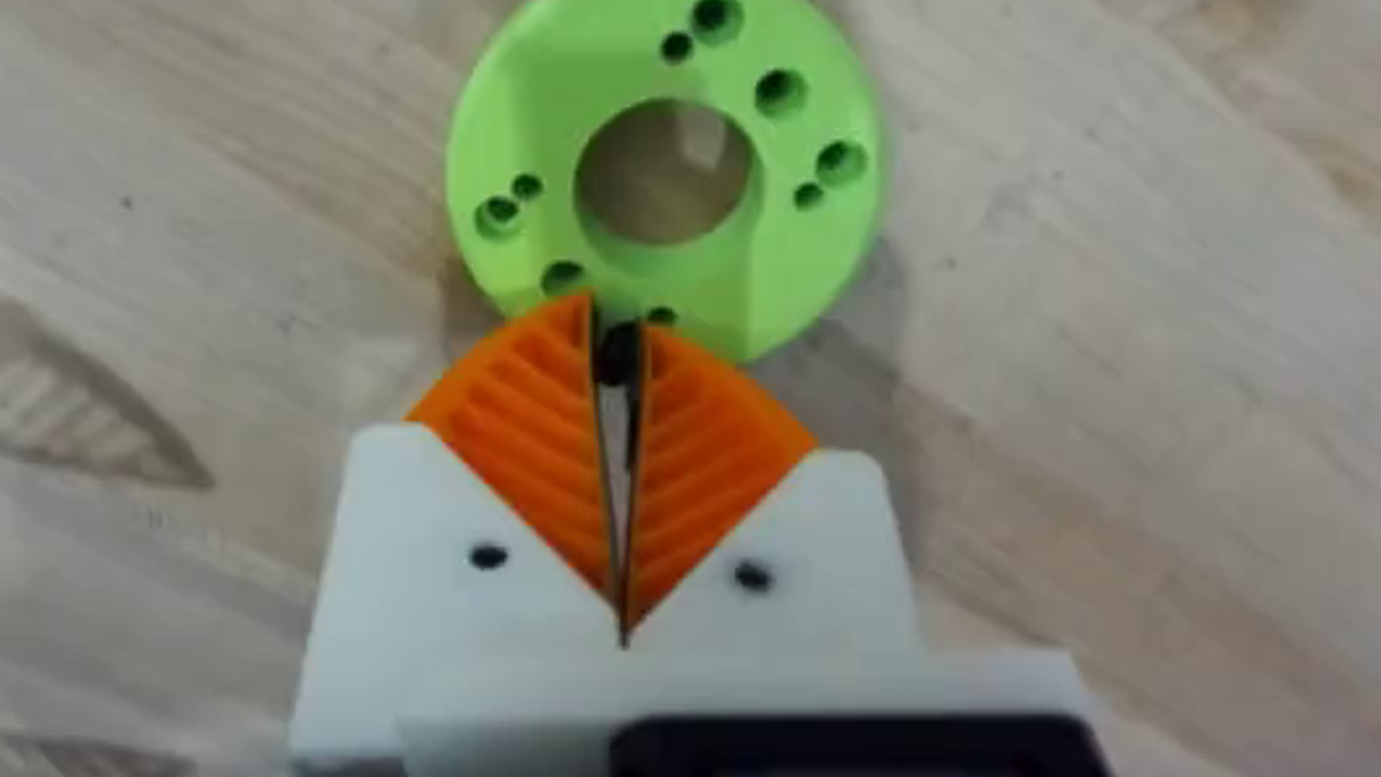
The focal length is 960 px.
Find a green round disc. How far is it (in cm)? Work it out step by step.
Position in the image: (589, 56)
Edge pixels: (462, 103), (882, 190)
Apparent size = sqrt((882 - 462)**2 + (190 - 103)**2) = 429 px
Real size ~ 8.6 cm
Depth = focal length * real size / apparent size = 960 * 8.6 / 429 = 19.2 cm
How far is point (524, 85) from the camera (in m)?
0.184
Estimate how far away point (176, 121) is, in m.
0.203
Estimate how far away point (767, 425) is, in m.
0.166
